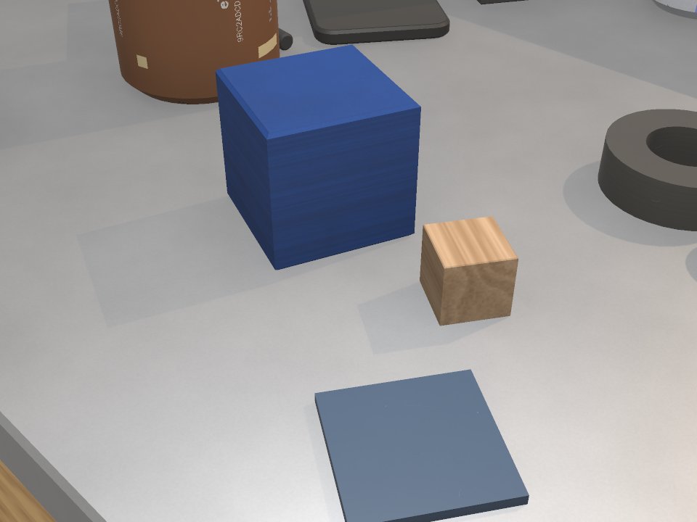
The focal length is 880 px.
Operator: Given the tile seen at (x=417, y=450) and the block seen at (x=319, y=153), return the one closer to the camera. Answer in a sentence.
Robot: The tile is closest.
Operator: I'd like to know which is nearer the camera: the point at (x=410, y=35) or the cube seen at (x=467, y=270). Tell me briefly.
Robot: The cube seen at (x=467, y=270), by the look of it.
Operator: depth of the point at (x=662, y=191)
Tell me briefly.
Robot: Roughly 329 mm from the viewpoint.
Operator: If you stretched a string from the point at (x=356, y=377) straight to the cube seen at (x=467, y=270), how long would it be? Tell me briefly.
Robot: Roughly 48 mm.
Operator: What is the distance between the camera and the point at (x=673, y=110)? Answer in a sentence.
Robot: I'd say 371 mm.
